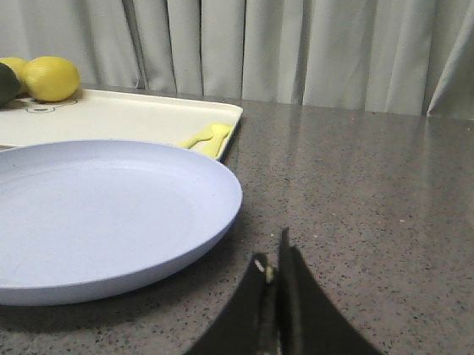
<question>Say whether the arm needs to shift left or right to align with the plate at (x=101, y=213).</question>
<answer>Left</answer>
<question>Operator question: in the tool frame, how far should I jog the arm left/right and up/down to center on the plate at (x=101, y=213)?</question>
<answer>Left: 13.8 cm, down: 7.9 cm</answer>
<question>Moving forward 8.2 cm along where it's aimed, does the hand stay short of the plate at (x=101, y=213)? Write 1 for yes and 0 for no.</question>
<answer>1</answer>
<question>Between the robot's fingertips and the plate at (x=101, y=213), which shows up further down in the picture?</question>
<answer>The robot's fingertips</answer>
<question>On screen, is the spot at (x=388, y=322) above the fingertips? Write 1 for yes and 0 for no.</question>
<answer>0</answer>
